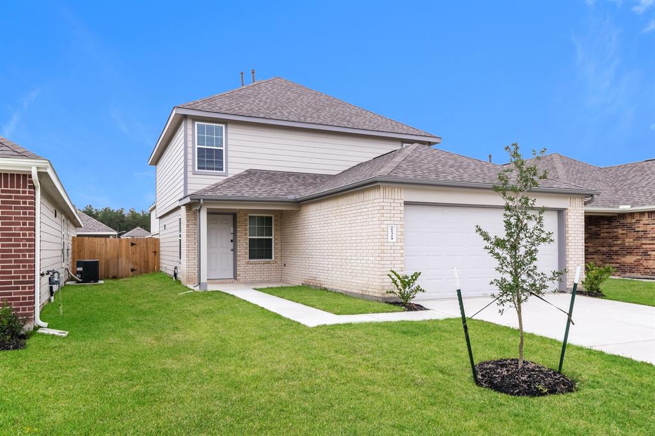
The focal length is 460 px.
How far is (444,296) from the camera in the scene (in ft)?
36.4

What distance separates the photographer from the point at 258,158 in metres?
15.8

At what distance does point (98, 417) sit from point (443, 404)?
9.88 ft

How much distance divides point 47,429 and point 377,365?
3.26 metres

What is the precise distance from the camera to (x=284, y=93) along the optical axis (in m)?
18.6

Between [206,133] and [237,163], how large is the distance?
4.54ft

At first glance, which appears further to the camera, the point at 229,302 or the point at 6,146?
the point at 229,302

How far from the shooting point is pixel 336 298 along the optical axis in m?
10.8

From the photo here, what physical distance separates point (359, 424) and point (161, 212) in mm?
19382

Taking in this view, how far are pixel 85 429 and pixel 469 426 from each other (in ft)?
10.1

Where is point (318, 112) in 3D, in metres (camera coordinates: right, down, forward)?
(-0.33, -3.99, 17.28)

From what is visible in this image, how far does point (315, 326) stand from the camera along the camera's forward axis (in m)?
7.41

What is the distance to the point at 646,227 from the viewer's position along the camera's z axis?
16.6 metres

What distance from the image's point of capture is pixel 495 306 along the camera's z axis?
10086mm

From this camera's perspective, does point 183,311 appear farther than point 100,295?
No

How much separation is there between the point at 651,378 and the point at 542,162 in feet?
61.0

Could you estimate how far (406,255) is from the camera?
10602 mm

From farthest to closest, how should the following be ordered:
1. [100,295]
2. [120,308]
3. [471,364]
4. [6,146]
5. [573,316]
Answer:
[100,295]
[120,308]
[573,316]
[6,146]
[471,364]

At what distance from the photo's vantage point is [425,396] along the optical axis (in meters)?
4.35

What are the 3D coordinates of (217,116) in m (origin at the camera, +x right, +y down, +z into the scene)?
(-3.56, -3.31, 14.80)

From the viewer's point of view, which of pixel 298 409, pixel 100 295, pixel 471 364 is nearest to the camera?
pixel 298 409

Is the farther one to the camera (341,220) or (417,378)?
(341,220)

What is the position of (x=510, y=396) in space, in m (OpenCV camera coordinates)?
(1.78, 1.73, 4.43)
